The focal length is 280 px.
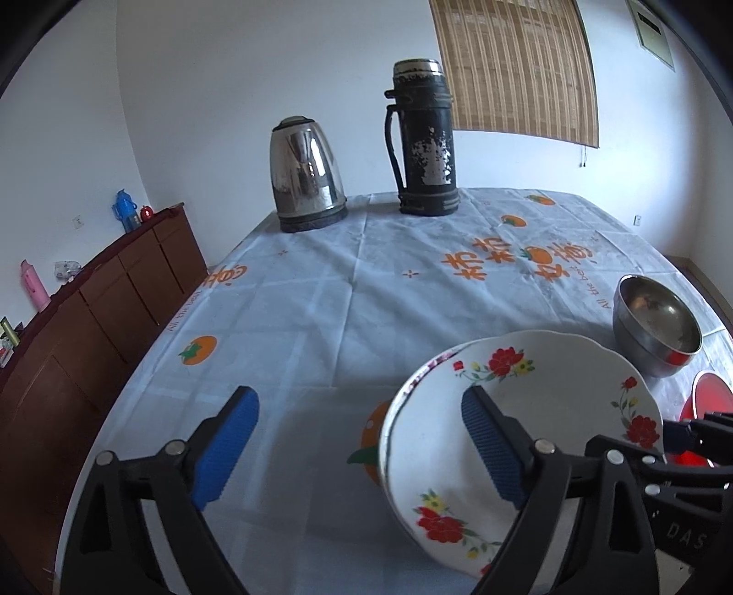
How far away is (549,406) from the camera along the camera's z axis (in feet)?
0.53

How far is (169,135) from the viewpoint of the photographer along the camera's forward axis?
1.53 meters

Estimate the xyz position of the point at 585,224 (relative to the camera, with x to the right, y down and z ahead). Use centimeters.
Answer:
(50.6, -19.8, 44.7)

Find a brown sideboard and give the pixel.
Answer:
(91, 311)

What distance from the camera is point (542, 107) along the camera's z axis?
116.6cm

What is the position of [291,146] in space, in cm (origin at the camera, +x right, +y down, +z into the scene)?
(-13.0, -32.6, 46.7)

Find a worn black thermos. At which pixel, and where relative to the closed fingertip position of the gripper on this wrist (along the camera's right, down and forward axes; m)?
[423, 142], offset (0.123, -0.355, 0.314)

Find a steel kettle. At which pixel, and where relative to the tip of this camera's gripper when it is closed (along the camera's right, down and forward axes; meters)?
[307, 174], offset (-0.103, -0.317, 0.383)

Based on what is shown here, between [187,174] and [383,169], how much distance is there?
1.56 m

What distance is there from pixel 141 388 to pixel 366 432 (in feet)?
0.93

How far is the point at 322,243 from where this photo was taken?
0.50 meters

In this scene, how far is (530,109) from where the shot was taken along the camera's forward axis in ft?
3.96

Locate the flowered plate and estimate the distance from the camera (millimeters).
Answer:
(549,412), 157 millimeters

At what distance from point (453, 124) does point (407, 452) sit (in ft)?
6.23

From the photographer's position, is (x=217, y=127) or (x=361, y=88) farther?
(x=217, y=127)

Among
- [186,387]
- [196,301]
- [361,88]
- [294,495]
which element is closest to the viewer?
[294,495]

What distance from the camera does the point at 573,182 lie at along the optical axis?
141.9 cm

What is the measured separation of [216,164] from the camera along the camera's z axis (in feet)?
5.60

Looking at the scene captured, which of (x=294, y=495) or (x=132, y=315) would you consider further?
(x=132, y=315)

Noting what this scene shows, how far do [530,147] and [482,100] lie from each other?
0.45 metres

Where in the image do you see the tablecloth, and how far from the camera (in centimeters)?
(320, 311), 33.3 centimeters

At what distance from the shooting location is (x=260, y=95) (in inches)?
53.79
